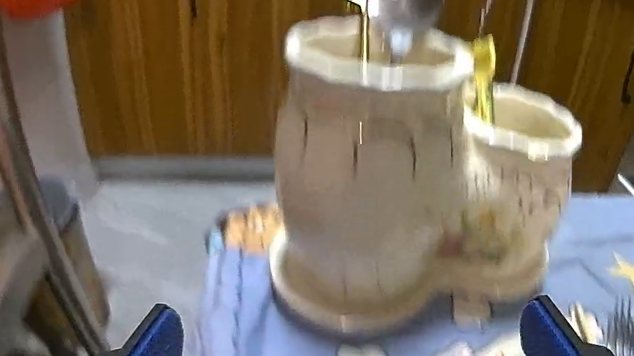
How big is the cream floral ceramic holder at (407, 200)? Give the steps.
Real size ≈ 15.4 cm
Edge pixels: (409, 317), (439, 32)
Size in pixels = sqrt((439 - 409)^2 + (317 - 32)^2) = 287 px
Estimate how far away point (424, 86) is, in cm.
15.3
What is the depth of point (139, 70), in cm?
96.1
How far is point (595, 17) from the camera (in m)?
0.720
